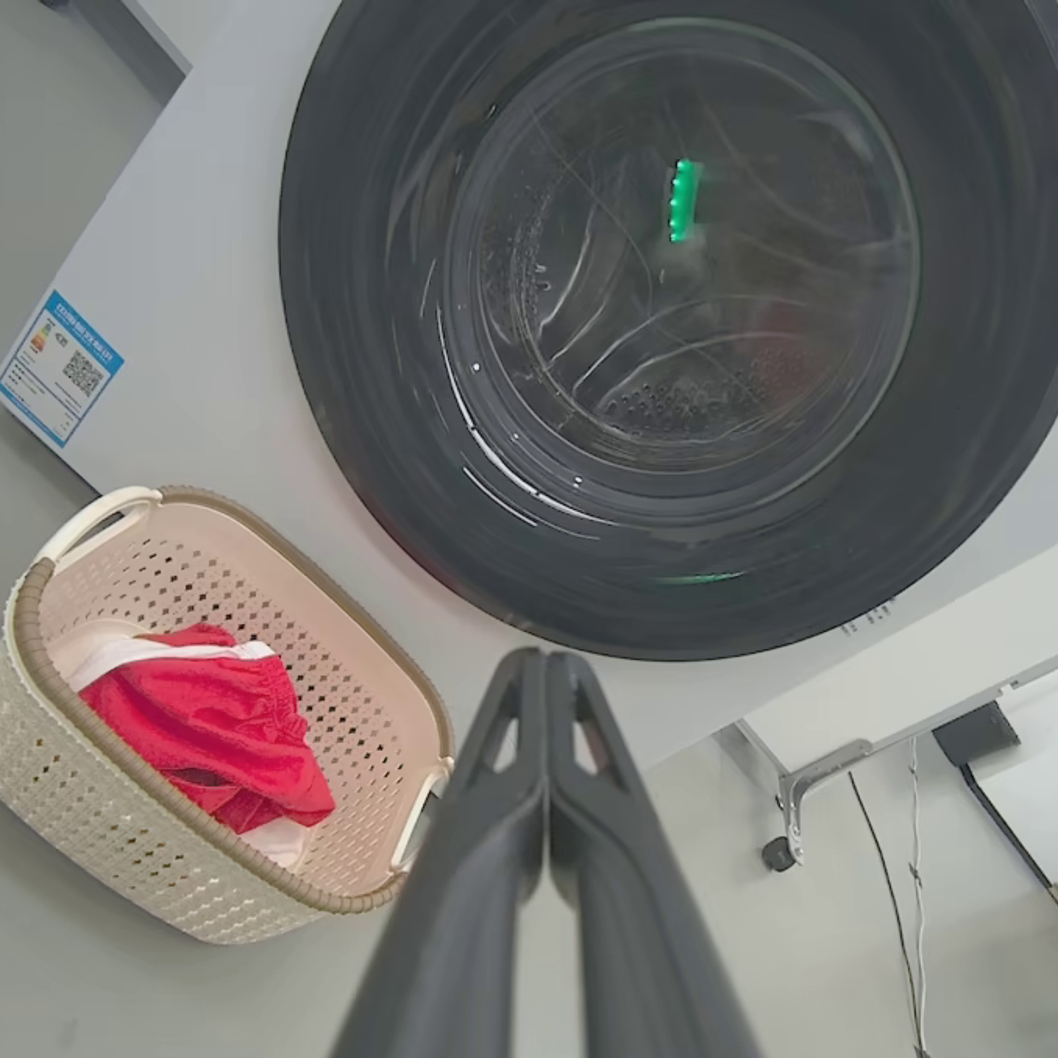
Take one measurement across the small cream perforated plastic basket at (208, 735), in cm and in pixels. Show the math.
Physical size ~ 24.0 cm
Opposite edges: (100, 880), (327, 577)
Size in the image = sqrt((327 - 100)**2 + (880 - 577)**2) = 379 px
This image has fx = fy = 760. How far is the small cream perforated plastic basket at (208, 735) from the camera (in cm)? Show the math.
Distance from the camera = focal length * physical size / size in the image = 760 * 24.0 / 379 = 48.1 cm
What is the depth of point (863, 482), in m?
0.47
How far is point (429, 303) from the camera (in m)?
0.47
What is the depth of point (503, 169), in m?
0.44
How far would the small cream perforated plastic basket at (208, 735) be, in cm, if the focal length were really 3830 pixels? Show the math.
Distance from the camera = focal length * physical size / size in the image = 3830 * 24.0 / 379 = 242.5 cm
